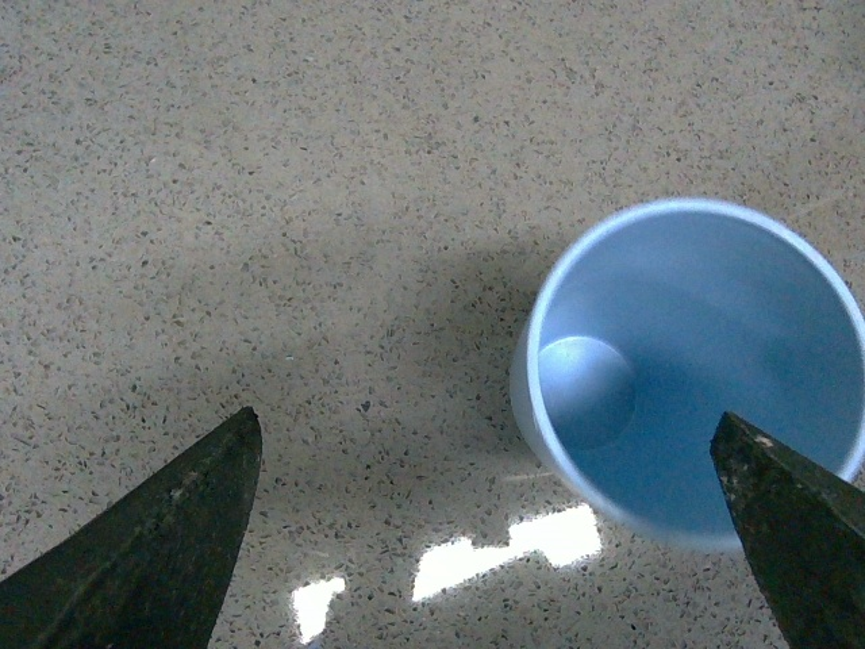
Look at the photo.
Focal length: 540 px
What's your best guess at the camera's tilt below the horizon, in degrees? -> 75 degrees.
